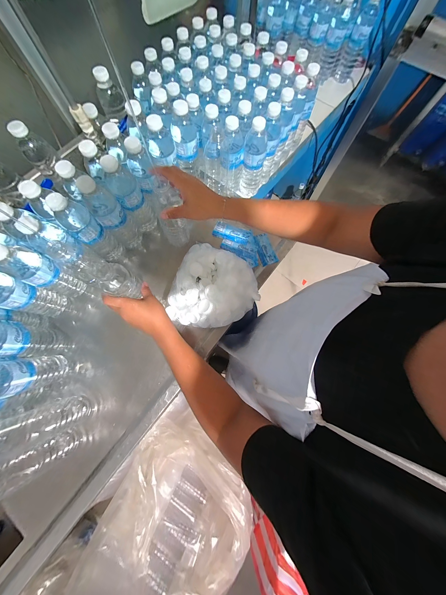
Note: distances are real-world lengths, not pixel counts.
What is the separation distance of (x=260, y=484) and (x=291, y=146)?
889 mm

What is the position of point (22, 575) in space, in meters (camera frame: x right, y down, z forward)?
(-0.379, 0.525, 0.388)

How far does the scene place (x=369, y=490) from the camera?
0.455 ft

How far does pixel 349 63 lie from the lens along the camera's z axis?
0.735 metres

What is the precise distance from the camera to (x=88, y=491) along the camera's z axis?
0.413m

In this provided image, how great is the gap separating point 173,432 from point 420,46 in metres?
1.541

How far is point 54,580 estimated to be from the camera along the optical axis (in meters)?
0.855

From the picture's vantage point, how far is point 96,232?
438 millimetres

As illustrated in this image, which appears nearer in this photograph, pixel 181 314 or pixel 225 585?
pixel 181 314

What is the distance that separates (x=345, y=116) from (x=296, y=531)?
144.1 cm

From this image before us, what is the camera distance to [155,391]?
1.543 feet

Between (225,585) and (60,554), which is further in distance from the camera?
(60,554)

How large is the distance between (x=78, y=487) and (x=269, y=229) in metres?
0.663

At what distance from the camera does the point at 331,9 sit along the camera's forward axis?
0.629m

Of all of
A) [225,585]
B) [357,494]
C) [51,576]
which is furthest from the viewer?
[51,576]

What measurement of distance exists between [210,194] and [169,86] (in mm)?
351

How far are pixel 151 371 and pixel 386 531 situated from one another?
453 millimetres

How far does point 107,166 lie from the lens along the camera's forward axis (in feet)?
1.229

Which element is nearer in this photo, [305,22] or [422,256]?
[422,256]

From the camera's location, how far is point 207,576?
1.855ft

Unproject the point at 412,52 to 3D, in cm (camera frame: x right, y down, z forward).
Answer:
(65.3, -84.7, 66.5)

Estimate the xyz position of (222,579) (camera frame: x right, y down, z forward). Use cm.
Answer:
(0.0, 77.6, 56.1)

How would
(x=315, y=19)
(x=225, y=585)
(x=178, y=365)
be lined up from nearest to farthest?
(x=178, y=365) < (x=225, y=585) < (x=315, y=19)
